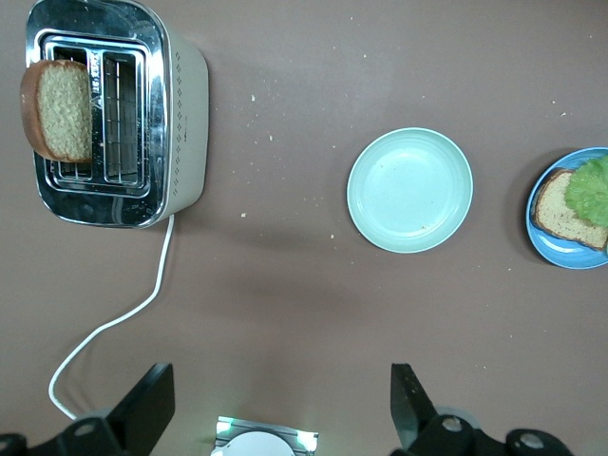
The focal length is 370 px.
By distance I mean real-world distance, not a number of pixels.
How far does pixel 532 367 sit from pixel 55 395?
0.891 m

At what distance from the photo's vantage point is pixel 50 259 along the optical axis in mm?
628

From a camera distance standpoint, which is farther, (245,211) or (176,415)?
(176,415)

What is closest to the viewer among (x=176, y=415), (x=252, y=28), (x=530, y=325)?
(x=252, y=28)

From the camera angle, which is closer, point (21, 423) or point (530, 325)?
point (530, 325)

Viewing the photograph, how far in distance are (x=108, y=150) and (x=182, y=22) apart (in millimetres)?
252

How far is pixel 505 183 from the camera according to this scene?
1.950 ft

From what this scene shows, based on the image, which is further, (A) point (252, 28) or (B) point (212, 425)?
(B) point (212, 425)

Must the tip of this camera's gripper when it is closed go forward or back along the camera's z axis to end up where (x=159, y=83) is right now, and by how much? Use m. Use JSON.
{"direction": "forward", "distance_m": 0.229}

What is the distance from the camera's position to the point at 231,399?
0.690m

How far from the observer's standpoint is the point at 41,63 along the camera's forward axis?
1.188 feet

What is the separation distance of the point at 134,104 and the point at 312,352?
0.487 meters

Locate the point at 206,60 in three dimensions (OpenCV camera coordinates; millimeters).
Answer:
(-152, -260, 554)

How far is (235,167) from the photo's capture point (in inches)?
23.24

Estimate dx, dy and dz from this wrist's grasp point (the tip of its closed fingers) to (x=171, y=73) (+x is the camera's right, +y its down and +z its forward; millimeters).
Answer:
(-139, -237, 238)

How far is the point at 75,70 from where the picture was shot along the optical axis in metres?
0.391

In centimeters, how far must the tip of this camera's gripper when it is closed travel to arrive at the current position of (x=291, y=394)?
57.5

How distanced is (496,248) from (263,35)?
0.506 m

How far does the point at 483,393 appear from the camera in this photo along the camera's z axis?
0.682m

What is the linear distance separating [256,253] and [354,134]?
25.1cm

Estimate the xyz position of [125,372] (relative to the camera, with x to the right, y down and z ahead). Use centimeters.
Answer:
(-33.6, 26.1, 67.8)

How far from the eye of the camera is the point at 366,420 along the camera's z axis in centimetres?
69.8

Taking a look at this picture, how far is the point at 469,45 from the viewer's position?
54.7cm

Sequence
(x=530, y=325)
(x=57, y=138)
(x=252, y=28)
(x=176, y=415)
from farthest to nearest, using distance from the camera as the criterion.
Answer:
(x=176, y=415) > (x=530, y=325) > (x=252, y=28) > (x=57, y=138)

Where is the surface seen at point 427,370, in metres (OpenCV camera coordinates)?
(0.220, 0.255, 0.672)

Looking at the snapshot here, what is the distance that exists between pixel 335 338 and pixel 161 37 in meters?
0.523

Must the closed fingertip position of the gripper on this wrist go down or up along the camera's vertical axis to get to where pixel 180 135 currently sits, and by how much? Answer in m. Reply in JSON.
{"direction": "up", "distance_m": 0.178}
